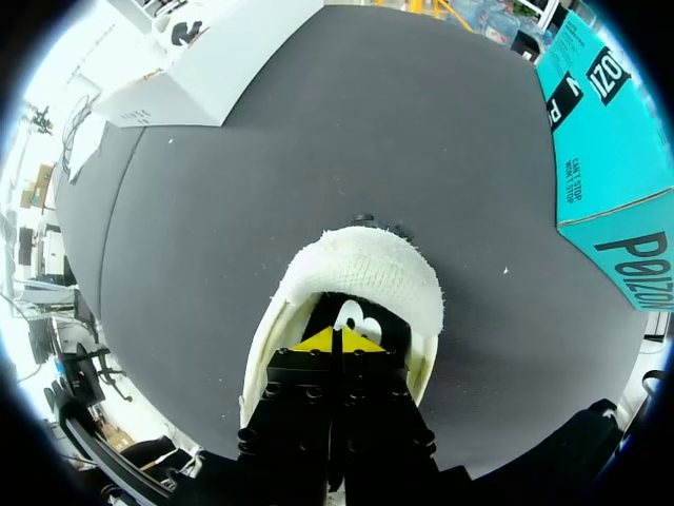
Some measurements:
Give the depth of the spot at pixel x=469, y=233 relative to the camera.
0.154 m.
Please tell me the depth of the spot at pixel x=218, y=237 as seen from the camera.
0.181 m.
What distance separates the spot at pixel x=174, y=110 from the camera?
0.161 m.
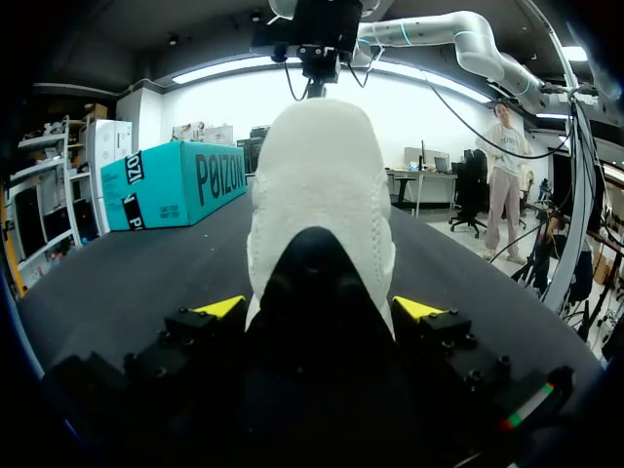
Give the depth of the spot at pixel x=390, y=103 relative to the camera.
2.715 m.
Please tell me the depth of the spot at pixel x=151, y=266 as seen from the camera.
0.182 m.
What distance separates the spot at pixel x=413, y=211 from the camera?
2.915 m.
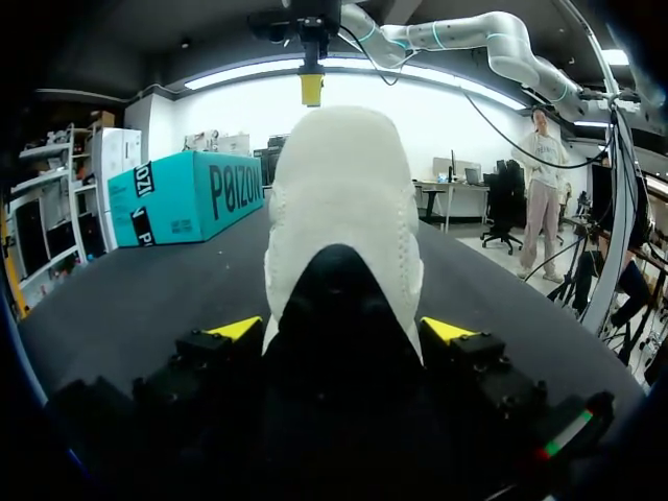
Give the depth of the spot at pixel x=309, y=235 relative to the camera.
0.080 m.
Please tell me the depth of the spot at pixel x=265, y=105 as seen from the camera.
2.587 m.
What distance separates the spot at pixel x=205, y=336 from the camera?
0.068 m.
